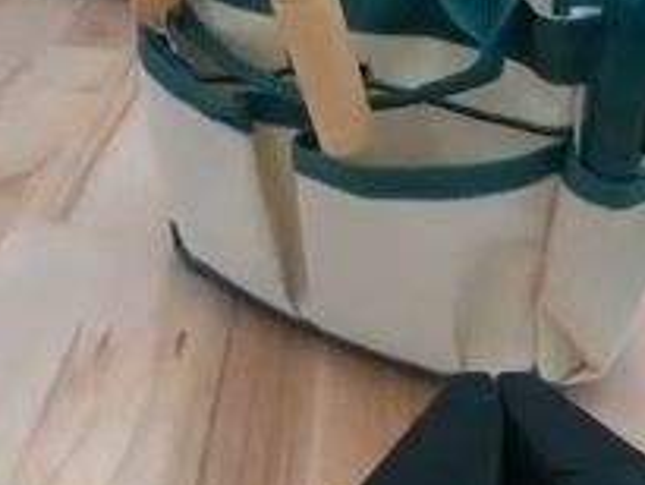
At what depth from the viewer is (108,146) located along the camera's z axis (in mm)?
502

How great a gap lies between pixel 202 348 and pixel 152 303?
3.3 centimetres

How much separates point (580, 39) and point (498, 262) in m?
0.081

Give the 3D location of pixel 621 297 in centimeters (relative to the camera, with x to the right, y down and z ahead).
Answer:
(9.7, 1.8, 32.3)

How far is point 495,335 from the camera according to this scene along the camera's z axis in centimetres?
33.9

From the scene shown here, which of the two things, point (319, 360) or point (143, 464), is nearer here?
point (143, 464)

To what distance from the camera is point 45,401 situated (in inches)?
13.61

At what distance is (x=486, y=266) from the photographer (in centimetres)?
32.2

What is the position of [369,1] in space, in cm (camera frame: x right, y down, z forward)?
(1.4, -6.9, 29.2)

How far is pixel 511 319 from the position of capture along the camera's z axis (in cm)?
33.5

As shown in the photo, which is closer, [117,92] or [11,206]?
[11,206]

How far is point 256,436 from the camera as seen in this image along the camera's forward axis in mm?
338

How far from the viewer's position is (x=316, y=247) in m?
0.342

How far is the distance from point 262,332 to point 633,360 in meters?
0.145

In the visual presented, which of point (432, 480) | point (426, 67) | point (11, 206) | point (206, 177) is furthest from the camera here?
point (11, 206)

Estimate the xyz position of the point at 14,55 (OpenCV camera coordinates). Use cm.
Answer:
(-17.2, -10.5, 59.1)

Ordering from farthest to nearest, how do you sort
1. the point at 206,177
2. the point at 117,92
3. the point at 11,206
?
the point at 117,92 > the point at 11,206 > the point at 206,177

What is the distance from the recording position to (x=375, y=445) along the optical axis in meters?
0.339

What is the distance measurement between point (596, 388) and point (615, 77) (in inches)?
5.69

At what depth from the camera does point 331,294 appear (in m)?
0.356

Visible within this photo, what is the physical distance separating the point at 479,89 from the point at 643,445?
0.476ft

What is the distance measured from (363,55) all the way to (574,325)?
113 millimetres
